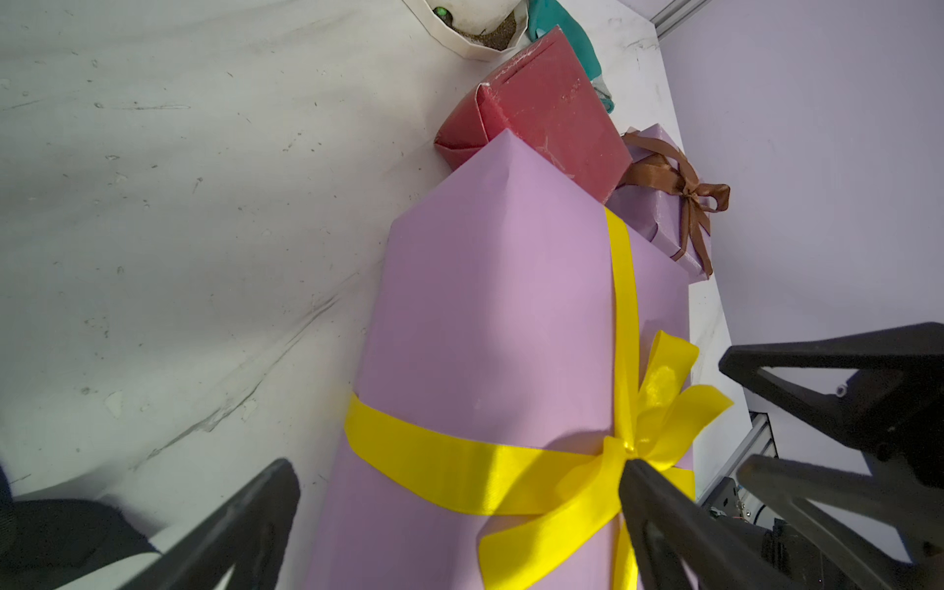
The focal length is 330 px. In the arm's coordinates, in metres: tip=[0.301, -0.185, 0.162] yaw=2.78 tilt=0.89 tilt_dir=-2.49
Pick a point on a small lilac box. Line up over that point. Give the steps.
Small lilac box: at (649, 220)
Where the gripper would land: (413, 456)
Offset right in the picture: about 0.267 m
Offset up in the picture: about 0.174 m
Picture right, in the arm's axes = (cos(yaw), sin(yaw)) = (cos(2.78), sin(2.78)) = (-0.935, 0.354)
Picture up, in the arm's axes = (-sin(yaw), cos(yaw)) = (-0.354, -0.935)
Move = offset right * picture right + offset up * picture up = 0.267 * (-0.935, 0.354) + 0.174 * (-0.354, -0.935) = (-0.311, -0.068) m
New position = tip + move = (0.301, -0.185) + (-0.311, -0.068) = (-0.010, -0.253) m
Distance to move = sqrt((-0.311)^2 + (-0.068)^2) = 0.318 m
Lined up already (within 0.02 m)? 0.318 >= 0.02, so no
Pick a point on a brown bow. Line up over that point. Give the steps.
Brown bow: at (684, 186)
Where the gripper would land: (413, 456)
Offset right in the picture: about 0.320 m
Offset up in the picture: about 0.218 m
Picture right, in the arm's axes = (cos(yaw), sin(yaw)) = (cos(2.78), sin(2.78)) = (-0.935, 0.354)
Picture up, in the arm's axes = (-sin(yaw), cos(yaw)) = (-0.354, -0.935)
Move = offset right * picture right + offset up * picture up = 0.320 * (-0.935, 0.354) + 0.218 * (-0.354, -0.935) = (-0.376, -0.091) m
New position = tip + move = (0.301, -0.185) + (-0.376, -0.091) = (-0.075, -0.276) m
Distance to move = sqrt((-0.376)^2 + (-0.091)^2) = 0.387 m
Lined up already (within 0.02 m)? 0.387 >= 0.02, so no
